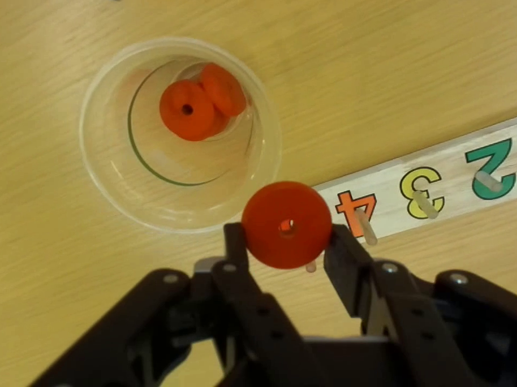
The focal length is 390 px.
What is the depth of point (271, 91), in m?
0.27
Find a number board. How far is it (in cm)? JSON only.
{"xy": [499, 151], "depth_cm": 26.2}
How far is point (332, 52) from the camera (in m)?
0.26
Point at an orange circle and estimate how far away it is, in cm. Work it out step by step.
Position in the image: (188, 110)
Edges: (169, 86), (205, 138)
Apparent size = √((205 − 169)² + (138 − 86)²) = 63 px
True size ≈ 4.1 cm
Depth = focal length × true size / apparent size = 390 × 4.1 / 63 = 25.4 cm
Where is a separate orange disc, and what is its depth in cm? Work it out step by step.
Position in the image: (286, 214)
Edges: (277, 182), (297, 267)
Apparent size = √((297 − 277)² + (267 − 182)²) = 87 px
True size ≈ 3.6 cm
Depth = focal length × true size / apparent size = 390 × 3.6 / 87 = 16.1 cm
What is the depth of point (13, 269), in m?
0.36
